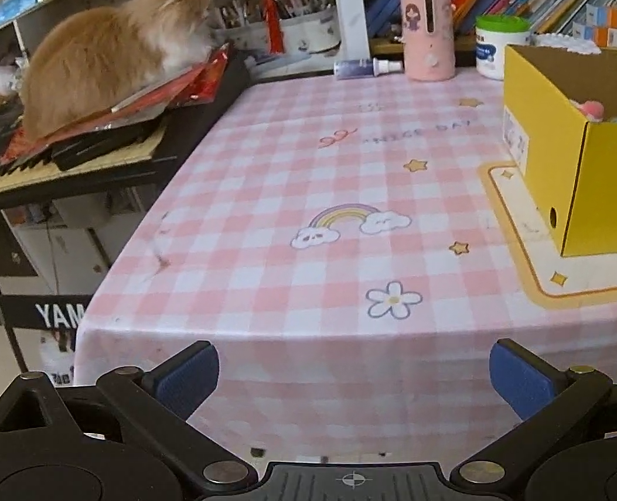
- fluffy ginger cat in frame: Yes
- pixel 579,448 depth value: 5.8 centimeters
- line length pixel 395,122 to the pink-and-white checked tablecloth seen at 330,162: 12.6 centimeters
